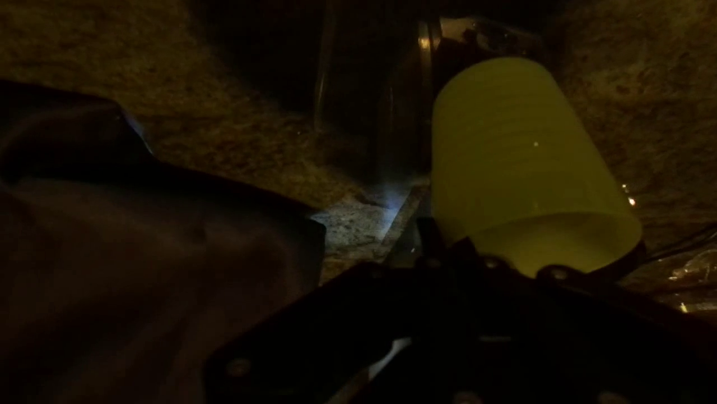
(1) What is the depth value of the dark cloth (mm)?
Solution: 342 mm
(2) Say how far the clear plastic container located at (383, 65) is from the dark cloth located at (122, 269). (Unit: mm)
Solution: 267 mm
